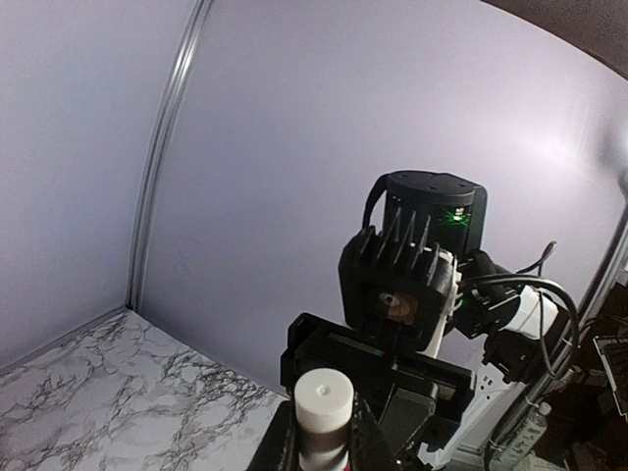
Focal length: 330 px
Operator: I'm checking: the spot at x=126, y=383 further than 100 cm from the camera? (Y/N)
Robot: N
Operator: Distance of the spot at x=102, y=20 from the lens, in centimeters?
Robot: 41.0 cm
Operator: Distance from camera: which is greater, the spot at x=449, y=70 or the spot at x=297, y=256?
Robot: the spot at x=297, y=256
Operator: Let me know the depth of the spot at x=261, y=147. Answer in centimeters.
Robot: 65.1 cm
